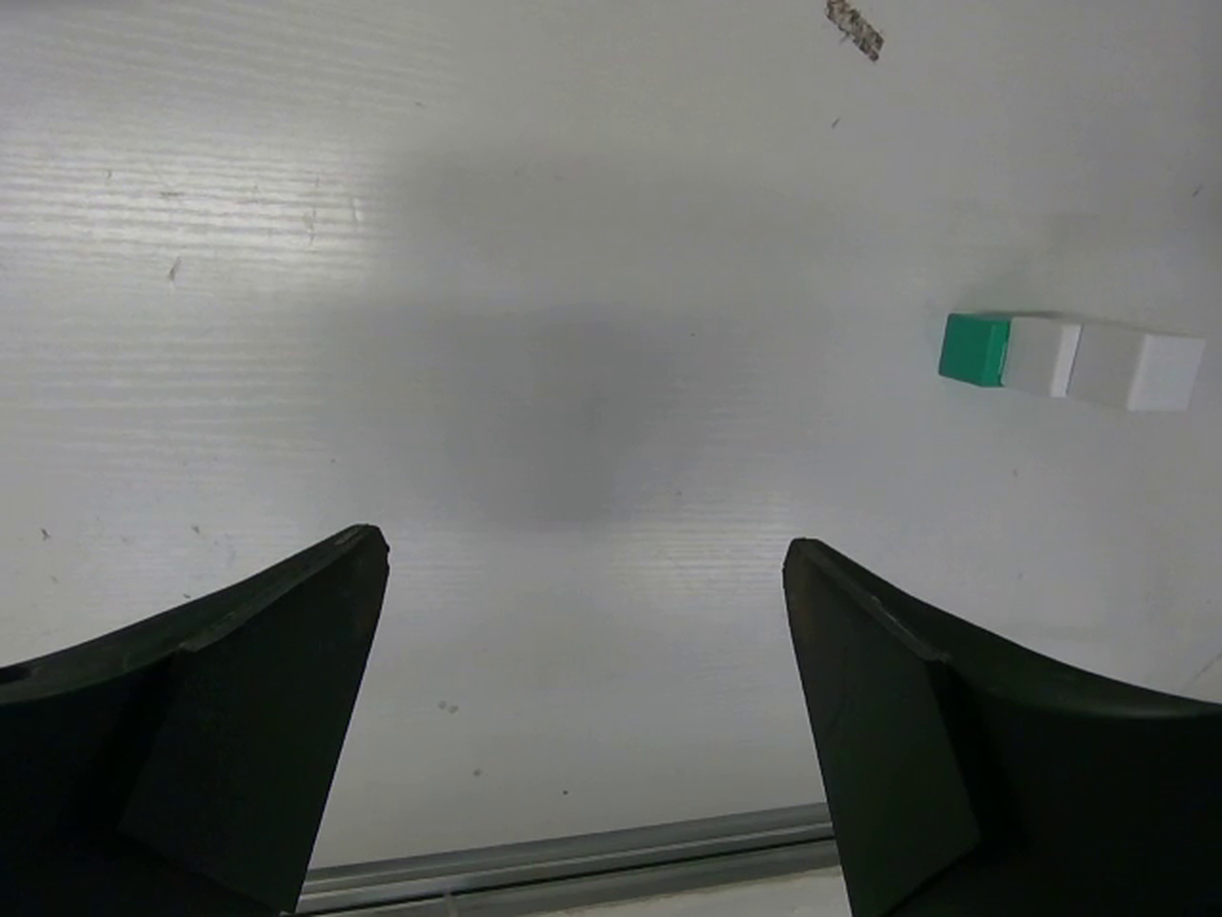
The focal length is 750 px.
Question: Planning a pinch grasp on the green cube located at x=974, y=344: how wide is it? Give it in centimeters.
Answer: 2.8 cm

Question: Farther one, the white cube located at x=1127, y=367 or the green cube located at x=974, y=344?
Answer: The green cube

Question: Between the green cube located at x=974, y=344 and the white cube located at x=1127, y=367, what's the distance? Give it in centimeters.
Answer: 6.6 cm

